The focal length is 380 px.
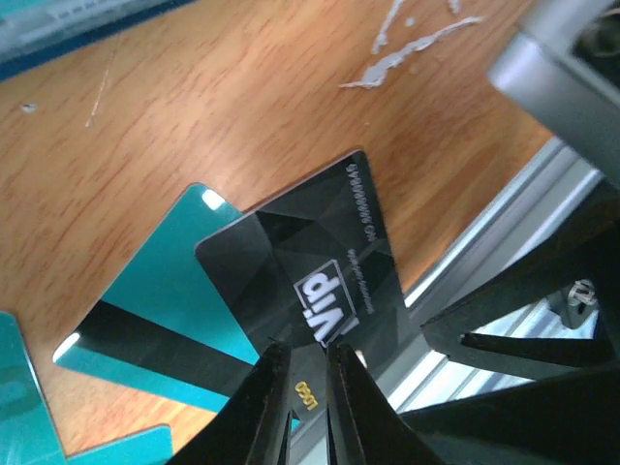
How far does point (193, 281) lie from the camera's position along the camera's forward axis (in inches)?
3.77

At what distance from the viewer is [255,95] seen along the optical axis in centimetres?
8.7

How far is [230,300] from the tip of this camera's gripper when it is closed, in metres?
0.027

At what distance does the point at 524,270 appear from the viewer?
0.119 metres

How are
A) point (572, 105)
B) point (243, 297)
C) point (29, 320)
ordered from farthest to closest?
point (243, 297) → point (29, 320) → point (572, 105)

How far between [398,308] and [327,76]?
8.6 centimetres

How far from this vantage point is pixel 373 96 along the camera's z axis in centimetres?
10.2

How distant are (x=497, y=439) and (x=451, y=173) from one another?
83 millimetres

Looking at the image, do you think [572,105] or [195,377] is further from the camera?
[195,377]

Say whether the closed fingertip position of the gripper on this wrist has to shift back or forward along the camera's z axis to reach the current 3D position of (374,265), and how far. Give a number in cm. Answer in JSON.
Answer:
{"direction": "forward", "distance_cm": 3.0}

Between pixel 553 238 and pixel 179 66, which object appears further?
pixel 553 238

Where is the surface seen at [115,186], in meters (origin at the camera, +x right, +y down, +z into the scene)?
(-0.040, -0.009, 0.079)

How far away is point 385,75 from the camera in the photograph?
0.101m

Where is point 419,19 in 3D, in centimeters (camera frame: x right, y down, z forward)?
(3.0, -5.6, 10.0)

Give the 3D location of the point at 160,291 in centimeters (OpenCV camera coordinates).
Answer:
(-3.6, 1.5, 9.2)

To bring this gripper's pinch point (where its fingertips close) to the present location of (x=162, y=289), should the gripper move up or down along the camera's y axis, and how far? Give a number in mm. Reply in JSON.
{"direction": "up", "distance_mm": 19}

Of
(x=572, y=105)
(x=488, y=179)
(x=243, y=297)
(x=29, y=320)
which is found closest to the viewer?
(x=572, y=105)

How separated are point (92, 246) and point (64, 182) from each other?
0.015 metres

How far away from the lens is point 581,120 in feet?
0.202

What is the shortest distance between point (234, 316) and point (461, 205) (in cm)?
8.9

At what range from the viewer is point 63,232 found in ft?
0.254

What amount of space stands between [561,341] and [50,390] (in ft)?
0.515

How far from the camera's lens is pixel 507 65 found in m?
0.064

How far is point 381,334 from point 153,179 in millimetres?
97

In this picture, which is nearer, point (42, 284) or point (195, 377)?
point (42, 284)

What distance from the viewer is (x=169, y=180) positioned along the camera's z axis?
0.084 meters

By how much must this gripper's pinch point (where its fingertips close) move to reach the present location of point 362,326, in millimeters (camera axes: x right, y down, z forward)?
(19, 0, 38)
